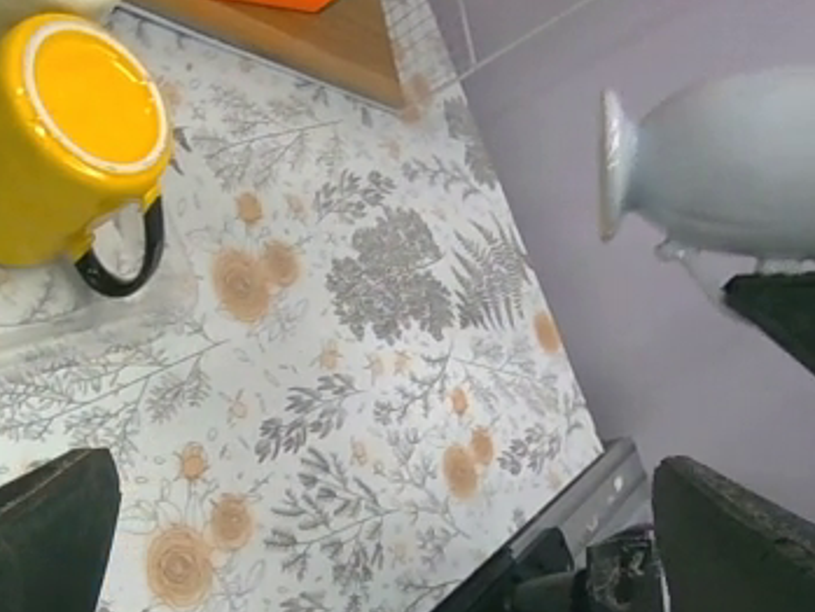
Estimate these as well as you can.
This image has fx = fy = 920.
**Question:** With the photo rotated by two full turns, is the white mug at <748, 164> to the right or left of the yellow mug at <47, 136>?
**Answer:** right

**Question:** To drag the yellow mug at <47, 136> away from the white mug at <748, 164>, should I pull it rightward in the picture?
**Answer:** no

